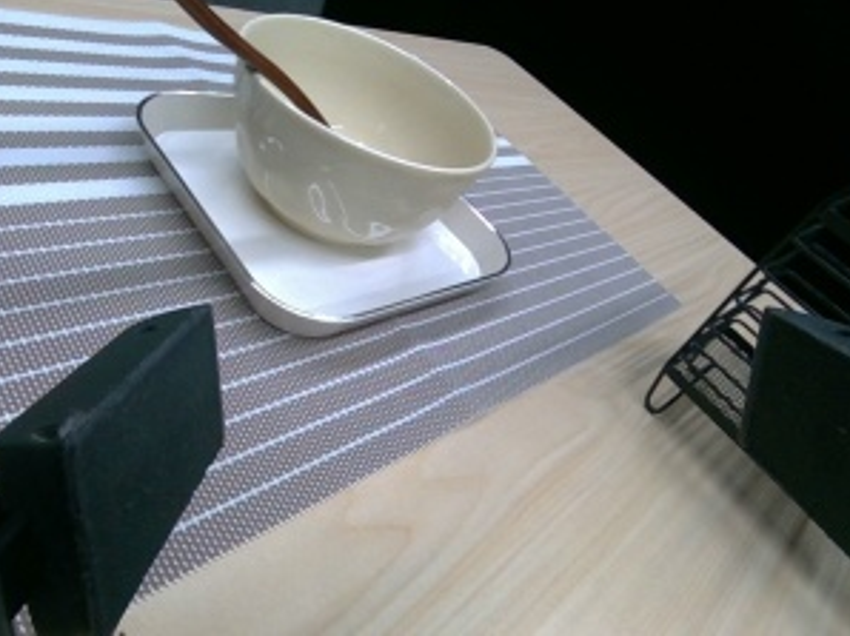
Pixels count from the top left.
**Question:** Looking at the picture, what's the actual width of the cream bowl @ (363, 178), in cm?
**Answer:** about 10.2 cm

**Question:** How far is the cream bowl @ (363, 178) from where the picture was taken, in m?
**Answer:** about 0.240 m

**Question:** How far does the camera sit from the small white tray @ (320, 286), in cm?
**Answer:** about 26.6 cm

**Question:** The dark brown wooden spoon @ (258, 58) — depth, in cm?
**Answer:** about 23.2 cm

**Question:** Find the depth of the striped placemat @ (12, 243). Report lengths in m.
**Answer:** about 0.216 m

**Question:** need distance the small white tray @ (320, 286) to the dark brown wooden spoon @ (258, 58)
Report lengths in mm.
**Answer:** about 94 mm

